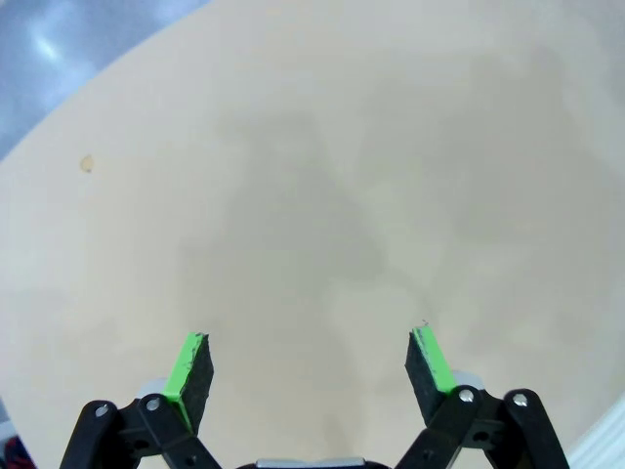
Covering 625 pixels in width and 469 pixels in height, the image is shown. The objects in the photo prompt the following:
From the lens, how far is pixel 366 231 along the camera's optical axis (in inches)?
10.81

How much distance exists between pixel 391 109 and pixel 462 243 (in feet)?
0.419

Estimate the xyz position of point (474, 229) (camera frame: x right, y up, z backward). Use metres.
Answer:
(0.134, 0.009, -0.272)

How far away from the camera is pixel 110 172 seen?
288 millimetres

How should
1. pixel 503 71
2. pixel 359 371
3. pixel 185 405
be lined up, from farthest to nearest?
pixel 503 71, pixel 359 371, pixel 185 405

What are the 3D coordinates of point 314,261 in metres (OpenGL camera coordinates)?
(0.002, -0.016, -0.273)

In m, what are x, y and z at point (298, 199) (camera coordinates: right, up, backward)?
(-0.011, 0.032, -0.279)

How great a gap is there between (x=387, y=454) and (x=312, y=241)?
0.621 feet

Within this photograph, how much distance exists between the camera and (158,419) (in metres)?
0.089

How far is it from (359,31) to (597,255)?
316mm

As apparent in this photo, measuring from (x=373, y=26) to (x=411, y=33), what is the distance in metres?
0.038

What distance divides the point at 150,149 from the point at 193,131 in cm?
4.3

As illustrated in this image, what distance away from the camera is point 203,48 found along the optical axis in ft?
0.984

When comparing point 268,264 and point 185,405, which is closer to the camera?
point 185,405

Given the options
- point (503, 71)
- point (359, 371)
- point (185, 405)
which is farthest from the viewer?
point (503, 71)

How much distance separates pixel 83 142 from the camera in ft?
0.963

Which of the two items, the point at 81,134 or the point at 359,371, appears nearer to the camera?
the point at 359,371

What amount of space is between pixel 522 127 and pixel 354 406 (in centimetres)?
29.0

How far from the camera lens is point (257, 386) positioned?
0.263 metres

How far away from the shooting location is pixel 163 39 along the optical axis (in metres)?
0.304

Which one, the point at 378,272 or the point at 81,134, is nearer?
the point at 378,272

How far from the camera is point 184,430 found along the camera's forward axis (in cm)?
8.5

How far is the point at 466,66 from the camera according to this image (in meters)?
0.289
